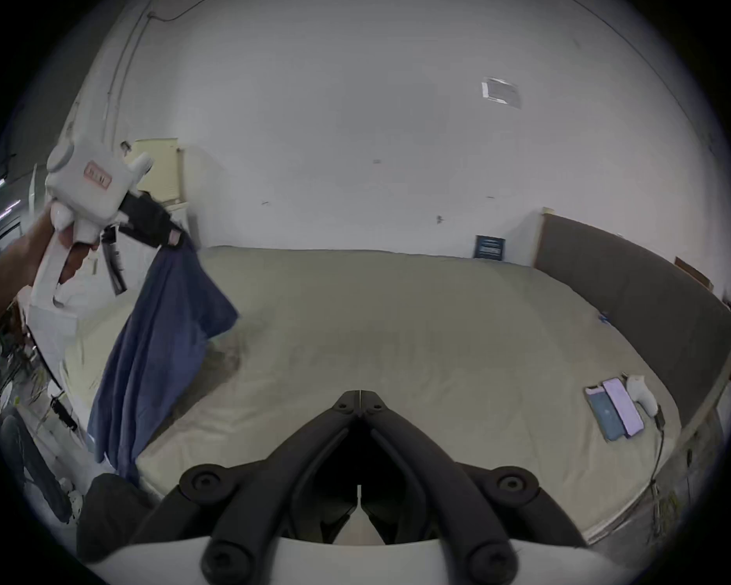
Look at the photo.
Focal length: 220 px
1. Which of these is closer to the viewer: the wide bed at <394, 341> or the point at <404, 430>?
point at <404, 430>
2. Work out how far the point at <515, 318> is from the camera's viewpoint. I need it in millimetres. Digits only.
530
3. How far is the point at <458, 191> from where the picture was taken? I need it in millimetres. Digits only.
1000
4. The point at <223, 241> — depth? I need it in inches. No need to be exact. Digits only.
50
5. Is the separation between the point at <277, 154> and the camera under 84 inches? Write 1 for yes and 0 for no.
1
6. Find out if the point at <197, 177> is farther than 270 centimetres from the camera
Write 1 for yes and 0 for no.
0
